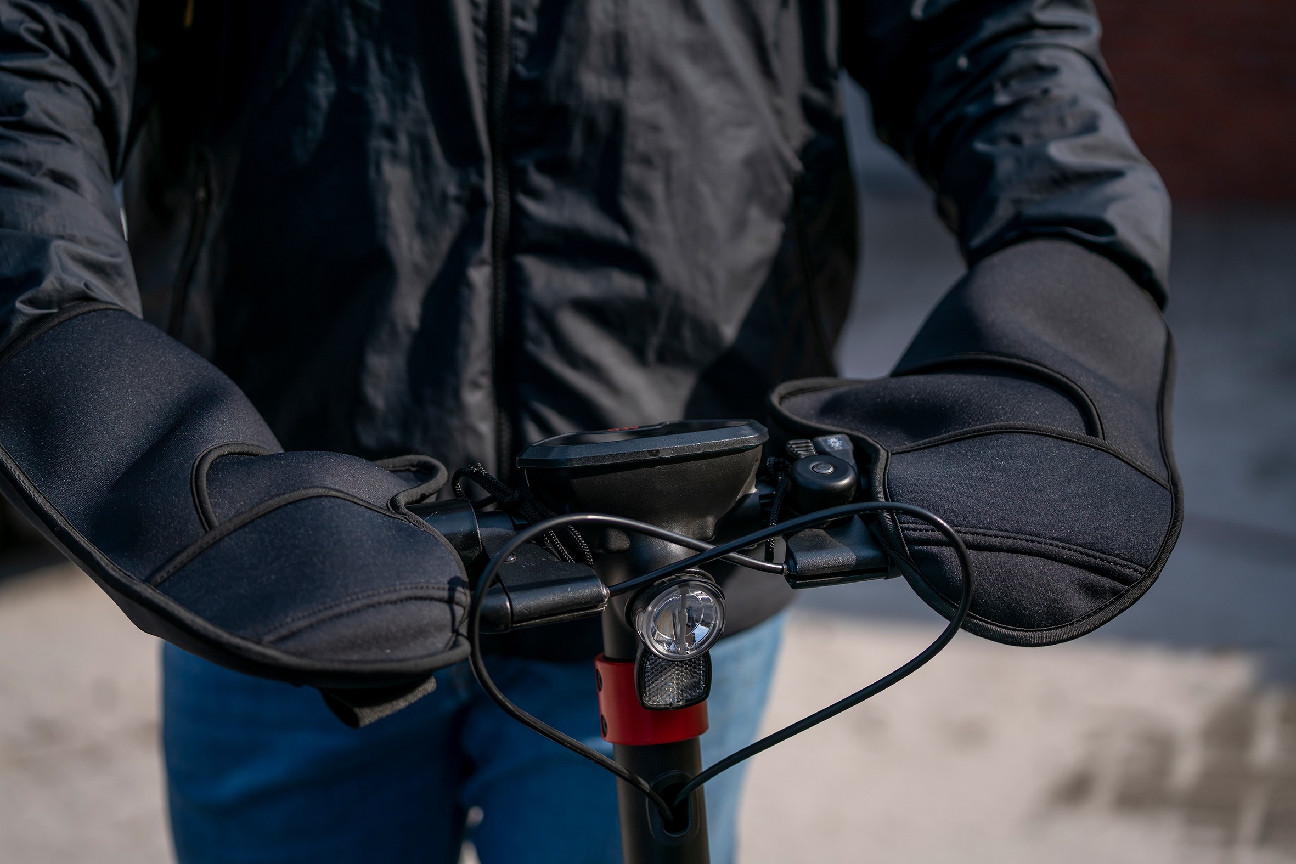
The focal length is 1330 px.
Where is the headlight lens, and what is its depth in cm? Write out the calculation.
Position in the image: (682, 619)
Edges: (644, 643), (722, 595)
Apparent size = √((722 − 644)² + (643 − 595)²) = 92 px
Physical size ≈ 4.3 cm
Depth = focal length × physical size / apparent size = 1330 × 4.3 / 92 = 62.2 cm
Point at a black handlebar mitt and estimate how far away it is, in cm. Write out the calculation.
Position in the image: (1020, 442)
Edges: (1008, 248), (1040, 644)
Apparent size = √((1040 − 1008)² + (644 − 248)²) = 397 px
Physical size ≈ 20.5 cm
Depth = focal length × physical size / apparent size = 1330 × 20.5 / 397 = 68.7 cm
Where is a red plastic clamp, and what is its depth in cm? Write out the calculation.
Position in the image: (635, 714)
Edges: (595, 683), (695, 737)
Apparent size = √((695 − 595)² + (737 − 683)²) = 114 px
Physical size ≈ 5.7 cm
Depth = focal length × physical size / apparent size = 1330 × 5.7 / 114 = 66.5 cm
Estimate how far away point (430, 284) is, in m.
0.84
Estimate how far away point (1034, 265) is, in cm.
76.4
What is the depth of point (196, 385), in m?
0.68
